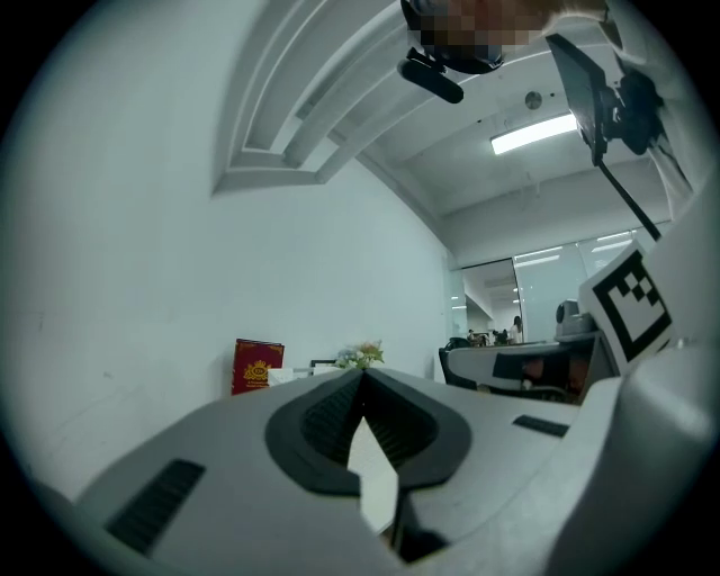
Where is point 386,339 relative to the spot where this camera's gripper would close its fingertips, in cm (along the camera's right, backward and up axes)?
(17.3, -104.2, -32.2)

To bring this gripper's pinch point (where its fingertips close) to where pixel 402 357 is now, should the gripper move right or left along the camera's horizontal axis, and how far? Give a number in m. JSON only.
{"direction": "right", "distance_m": 0.320}

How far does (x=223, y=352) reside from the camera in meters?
0.518

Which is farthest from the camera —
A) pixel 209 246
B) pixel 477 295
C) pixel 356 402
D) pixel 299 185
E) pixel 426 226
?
pixel 477 295

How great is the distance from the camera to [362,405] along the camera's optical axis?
9.9cm

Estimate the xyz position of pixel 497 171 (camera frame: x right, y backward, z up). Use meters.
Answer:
(1.896, -1.687, 1.586)

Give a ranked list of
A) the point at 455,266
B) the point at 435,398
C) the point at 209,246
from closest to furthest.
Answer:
1. the point at 435,398
2. the point at 209,246
3. the point at 455,266

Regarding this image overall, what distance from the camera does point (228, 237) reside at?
578mm

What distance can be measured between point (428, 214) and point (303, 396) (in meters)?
2.612

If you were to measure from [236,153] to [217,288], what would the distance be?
0.564 meters

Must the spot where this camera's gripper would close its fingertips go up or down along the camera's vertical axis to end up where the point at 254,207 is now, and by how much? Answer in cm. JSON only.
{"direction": "up", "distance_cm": 41.0}

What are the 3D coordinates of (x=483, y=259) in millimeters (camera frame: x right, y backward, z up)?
(2044, -2453, 445)

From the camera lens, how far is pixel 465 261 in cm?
268.7

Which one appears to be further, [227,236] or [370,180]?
[370,180]

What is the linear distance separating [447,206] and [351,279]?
100.41 inches

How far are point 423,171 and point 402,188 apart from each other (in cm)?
70.6

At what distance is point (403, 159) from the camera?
1.788 meters

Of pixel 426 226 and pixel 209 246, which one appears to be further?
pixel 426 226

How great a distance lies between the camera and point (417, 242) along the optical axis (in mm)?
1659

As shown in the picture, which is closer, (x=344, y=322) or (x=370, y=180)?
(x=344, y=322)

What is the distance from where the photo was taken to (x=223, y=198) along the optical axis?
560mm

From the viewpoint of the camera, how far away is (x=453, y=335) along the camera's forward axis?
205.6cm

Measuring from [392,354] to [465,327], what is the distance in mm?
1815

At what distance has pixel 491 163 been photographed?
1.608 meters

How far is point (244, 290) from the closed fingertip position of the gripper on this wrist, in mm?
690

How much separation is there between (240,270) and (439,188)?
9.164ft

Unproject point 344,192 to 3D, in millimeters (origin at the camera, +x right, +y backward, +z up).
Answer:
(-106, -1043, 621)
